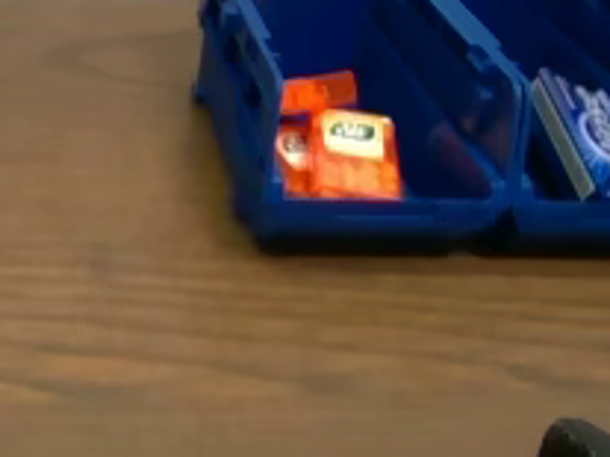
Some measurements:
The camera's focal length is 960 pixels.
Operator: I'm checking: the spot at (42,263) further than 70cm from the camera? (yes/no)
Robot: no
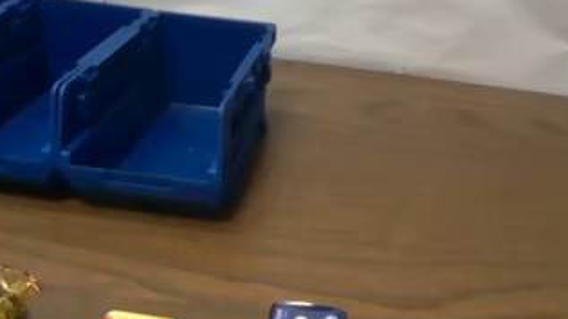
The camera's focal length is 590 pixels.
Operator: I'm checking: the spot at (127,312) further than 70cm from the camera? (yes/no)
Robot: no
